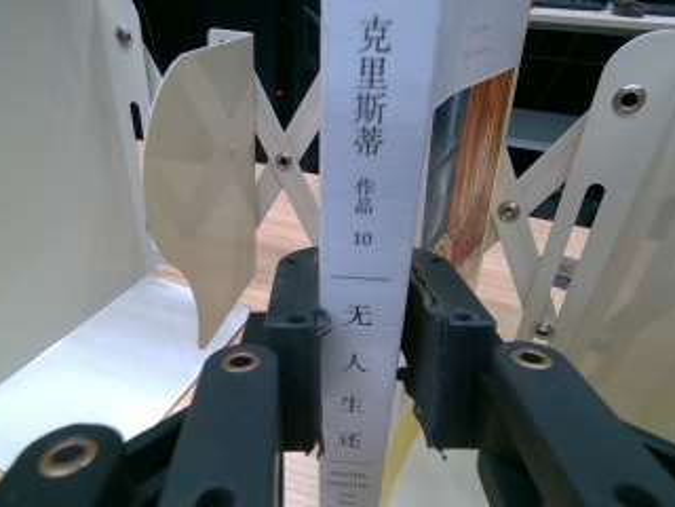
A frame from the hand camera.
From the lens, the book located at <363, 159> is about 0.069 m away.
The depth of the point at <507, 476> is 0.067 m.
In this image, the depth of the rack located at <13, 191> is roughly 0.203 m.
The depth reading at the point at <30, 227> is 0.215 m.
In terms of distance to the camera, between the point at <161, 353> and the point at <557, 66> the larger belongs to the point at <557, 66>.
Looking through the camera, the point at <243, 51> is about 0.207 m away.
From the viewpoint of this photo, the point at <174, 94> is 0.178 m away.
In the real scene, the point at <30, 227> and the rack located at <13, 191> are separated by 0.020 m, point to point.
